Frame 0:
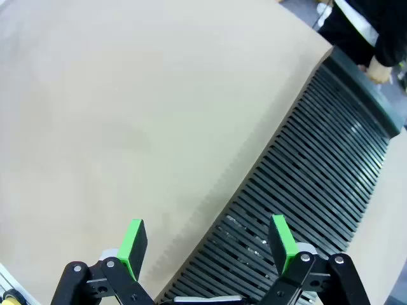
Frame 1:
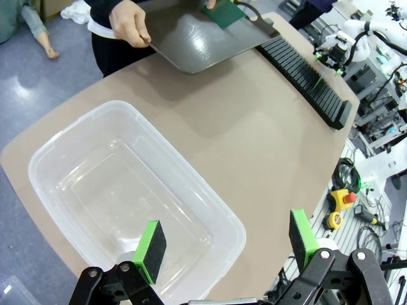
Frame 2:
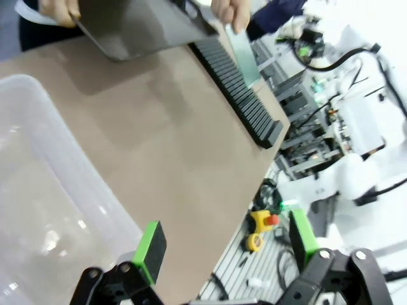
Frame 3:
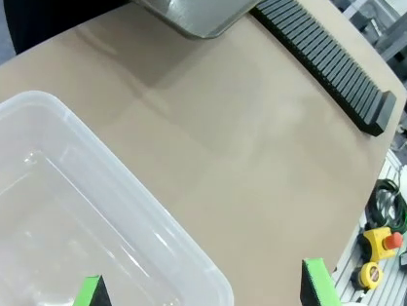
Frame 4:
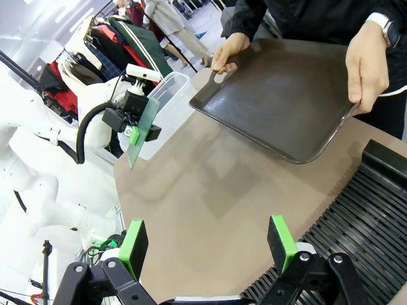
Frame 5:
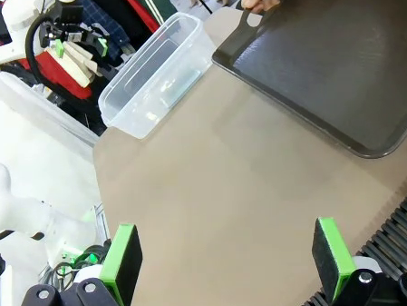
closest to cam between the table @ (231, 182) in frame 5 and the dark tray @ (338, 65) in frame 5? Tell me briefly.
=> The dark tray is nearer the lens.
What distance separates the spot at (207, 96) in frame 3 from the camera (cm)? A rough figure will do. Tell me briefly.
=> Around 60 cm.
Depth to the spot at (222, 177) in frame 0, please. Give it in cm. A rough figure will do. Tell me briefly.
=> I'd estimate 27 cm.
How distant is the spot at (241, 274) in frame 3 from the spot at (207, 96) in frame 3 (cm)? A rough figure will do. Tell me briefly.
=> Straight line: 29 cm.
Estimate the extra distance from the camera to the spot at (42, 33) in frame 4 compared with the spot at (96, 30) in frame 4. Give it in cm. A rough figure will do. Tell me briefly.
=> Looks like 172 cm.
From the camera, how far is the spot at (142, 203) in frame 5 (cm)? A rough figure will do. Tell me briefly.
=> It's about 67 cm away.
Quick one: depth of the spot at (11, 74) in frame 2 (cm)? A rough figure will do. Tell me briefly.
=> It's about 29 cm away.
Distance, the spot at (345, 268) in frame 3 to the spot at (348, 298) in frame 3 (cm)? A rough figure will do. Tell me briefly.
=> I get 7 cm.
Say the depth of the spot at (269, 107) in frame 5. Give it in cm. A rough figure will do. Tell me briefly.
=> The depth is 56 cm.
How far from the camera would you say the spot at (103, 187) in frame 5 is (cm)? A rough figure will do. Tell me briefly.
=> Looks like 82 cm.
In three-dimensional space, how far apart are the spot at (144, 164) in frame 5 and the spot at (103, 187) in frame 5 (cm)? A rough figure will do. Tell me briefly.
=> Just about 16 cm.
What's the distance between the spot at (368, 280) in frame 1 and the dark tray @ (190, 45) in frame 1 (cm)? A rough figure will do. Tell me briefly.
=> Straight line: 55 cm.
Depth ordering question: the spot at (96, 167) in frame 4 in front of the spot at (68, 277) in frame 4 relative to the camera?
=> Nope.
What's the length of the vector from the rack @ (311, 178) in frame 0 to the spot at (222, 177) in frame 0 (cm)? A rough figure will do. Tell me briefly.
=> It's about 11 cm.
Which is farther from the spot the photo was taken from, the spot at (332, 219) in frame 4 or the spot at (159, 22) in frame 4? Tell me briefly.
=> Farther: the spot at (159, 22) in frame 4
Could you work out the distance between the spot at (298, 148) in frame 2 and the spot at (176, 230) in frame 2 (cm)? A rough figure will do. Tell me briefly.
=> Somewhere around 284 cm.
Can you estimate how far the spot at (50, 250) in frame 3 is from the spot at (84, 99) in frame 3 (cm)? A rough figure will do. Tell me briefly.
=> Roughly 22 cm in a straight line.
